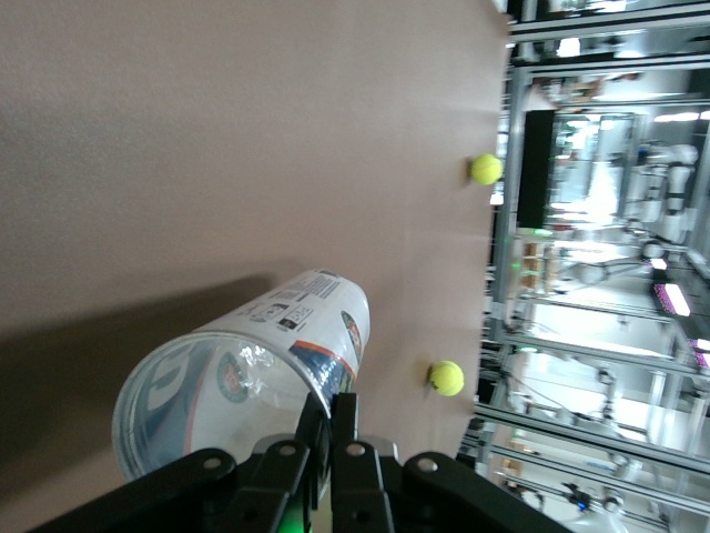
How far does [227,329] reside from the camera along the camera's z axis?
6.28 inches

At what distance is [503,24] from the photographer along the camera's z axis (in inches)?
43.76

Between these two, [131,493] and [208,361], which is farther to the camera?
[208,361]

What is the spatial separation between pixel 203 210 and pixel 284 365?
0.11 m

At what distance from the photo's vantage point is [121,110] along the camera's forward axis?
21.2 cm

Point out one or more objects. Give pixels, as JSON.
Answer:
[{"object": "clear can", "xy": [240, 366]}]

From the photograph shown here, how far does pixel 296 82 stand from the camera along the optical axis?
0.34 m

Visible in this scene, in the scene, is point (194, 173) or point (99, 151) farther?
point (194, 173)

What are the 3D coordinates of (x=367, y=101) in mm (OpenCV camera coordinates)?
(10, -181, 459)

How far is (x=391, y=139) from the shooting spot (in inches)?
20.84

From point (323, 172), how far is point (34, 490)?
298mm

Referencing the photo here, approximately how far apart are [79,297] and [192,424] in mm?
83

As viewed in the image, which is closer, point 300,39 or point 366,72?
point 300,39

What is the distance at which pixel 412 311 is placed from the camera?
2.282 ft

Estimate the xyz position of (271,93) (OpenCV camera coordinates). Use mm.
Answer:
(-64, -130, 314)

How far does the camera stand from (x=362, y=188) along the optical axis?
47.1 cm

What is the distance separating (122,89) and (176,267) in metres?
0.10

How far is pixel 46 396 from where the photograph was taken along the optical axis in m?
0.20
